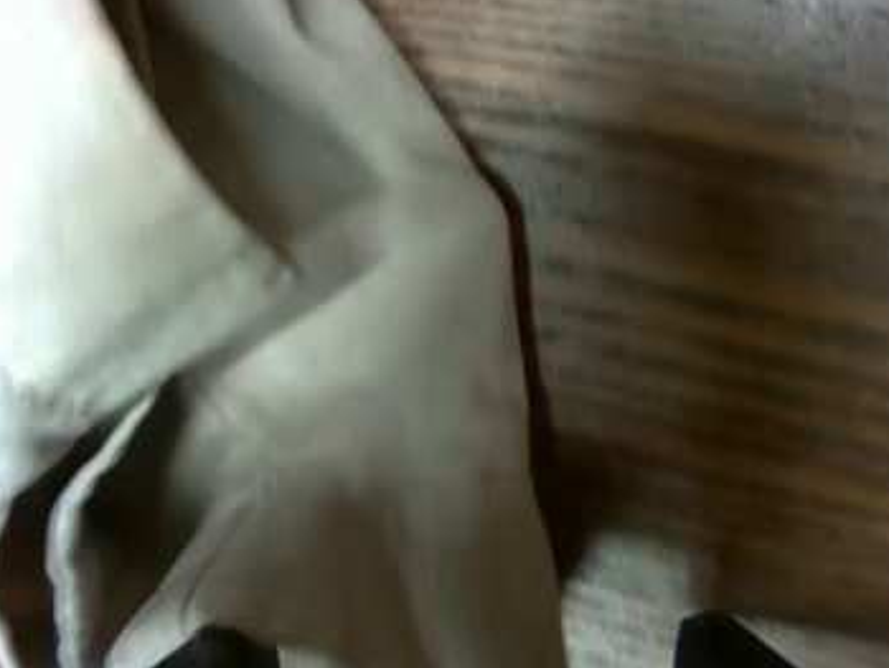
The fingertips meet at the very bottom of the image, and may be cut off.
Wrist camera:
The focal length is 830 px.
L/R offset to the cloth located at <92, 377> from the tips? 1.3 in to the left
